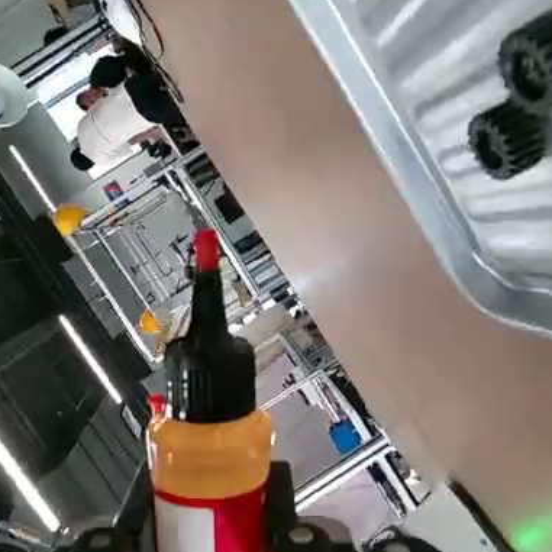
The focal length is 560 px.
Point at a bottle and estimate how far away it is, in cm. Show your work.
Position in the image: (210, 439)
Edges: (148, 431), (273, 431)
Size in the image = 273 − 148 = 125 px
True size ≈ 2.8 cm
Depth = focal length × true size / size in the image = 560 × 2.8 / 125 = 12.5 cm
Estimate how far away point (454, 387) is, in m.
0.442
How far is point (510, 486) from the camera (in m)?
0.462
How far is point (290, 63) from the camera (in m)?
0.344
